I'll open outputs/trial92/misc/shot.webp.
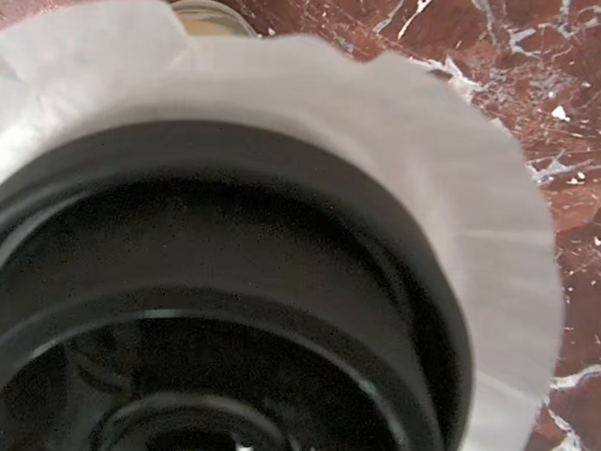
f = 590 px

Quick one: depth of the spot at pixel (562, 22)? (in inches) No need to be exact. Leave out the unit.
11
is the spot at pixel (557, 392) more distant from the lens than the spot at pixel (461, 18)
yep
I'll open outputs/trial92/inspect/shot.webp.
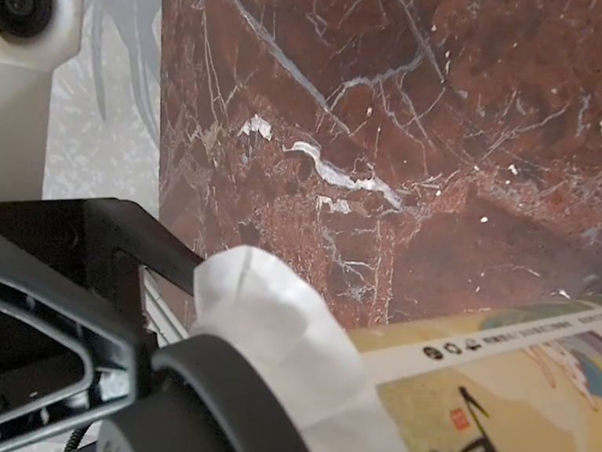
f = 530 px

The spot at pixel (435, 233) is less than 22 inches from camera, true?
yep
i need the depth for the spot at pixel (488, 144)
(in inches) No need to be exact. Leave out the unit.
10
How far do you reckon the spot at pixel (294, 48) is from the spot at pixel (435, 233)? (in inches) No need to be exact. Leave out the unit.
7
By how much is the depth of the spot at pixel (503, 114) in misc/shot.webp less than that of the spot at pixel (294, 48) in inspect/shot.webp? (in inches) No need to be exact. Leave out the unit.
3
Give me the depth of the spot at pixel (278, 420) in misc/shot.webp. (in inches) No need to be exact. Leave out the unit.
3
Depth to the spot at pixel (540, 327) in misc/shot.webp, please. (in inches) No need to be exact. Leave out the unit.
4
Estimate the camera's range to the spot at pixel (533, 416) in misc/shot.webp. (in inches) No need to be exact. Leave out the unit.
4
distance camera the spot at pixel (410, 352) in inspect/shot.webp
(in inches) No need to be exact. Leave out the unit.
4
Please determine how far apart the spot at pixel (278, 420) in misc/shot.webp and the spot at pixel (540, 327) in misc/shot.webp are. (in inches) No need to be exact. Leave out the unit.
2
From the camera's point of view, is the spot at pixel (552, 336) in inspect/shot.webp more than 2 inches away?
yep
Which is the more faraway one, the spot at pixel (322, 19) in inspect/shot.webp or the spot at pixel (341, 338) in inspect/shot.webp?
spot at pixel (322, 19) in inspect/shot.webp
